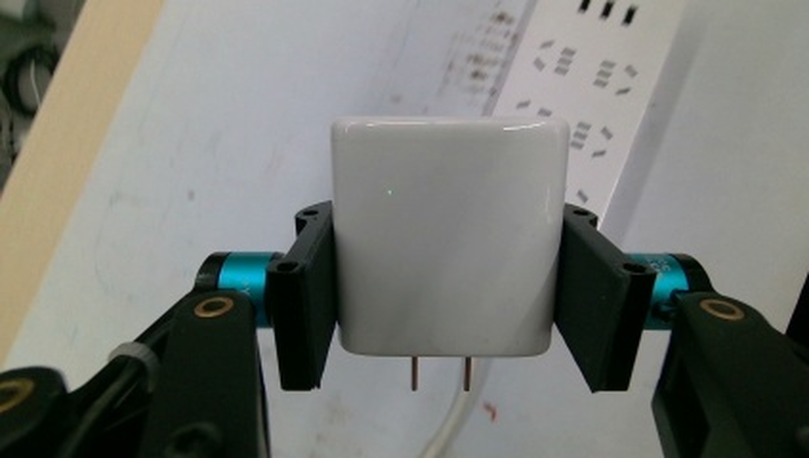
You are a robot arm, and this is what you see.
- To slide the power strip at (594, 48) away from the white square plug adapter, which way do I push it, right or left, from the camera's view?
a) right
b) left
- a)
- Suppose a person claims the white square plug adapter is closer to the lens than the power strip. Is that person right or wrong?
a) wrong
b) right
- b)
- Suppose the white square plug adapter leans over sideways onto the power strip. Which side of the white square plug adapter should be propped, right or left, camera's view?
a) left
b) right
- b)
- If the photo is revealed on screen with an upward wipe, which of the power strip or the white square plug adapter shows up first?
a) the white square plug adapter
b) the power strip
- a)
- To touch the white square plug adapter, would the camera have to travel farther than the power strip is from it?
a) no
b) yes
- a)
